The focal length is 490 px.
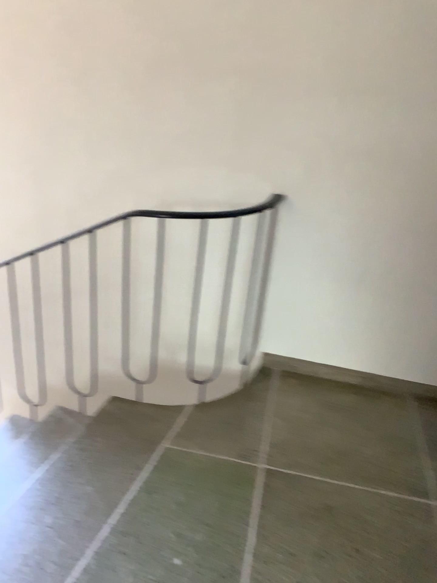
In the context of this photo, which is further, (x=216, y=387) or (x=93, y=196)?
(x=216, y=387)

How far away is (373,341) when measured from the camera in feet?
7.92

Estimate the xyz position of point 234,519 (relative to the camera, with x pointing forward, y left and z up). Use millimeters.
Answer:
(1722, -59, -826)

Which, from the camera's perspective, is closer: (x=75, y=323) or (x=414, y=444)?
(x=414, y=444)

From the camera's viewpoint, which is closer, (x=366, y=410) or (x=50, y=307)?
(x=366, y=410)

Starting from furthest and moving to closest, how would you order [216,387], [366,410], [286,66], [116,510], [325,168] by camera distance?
[216,387] > [366,410] > [325,168] > [286,66] > [116,510]

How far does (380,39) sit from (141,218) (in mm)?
1215

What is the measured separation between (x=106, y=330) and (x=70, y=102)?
1197 millimetres

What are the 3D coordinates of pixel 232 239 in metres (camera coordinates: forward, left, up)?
(2.36, -0.07, 0.22)

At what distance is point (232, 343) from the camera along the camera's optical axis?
2578 mm

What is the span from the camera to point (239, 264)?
2.38m

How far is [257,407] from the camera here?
2.27 metres

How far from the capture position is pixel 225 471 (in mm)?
1929

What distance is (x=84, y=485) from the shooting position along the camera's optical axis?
71.2 inches

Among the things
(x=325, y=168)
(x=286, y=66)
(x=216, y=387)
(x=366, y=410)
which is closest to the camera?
(x=286, y=66)

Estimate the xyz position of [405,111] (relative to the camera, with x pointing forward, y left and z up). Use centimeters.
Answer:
(196, -75, 70)

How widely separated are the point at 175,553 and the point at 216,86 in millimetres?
1783

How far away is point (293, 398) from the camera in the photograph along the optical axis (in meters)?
2.36

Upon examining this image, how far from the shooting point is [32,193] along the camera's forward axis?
2.46 meters

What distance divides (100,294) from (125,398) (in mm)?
568

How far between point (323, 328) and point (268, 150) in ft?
3.00

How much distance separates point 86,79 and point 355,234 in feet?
4.56

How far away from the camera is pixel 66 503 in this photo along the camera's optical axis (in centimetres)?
173
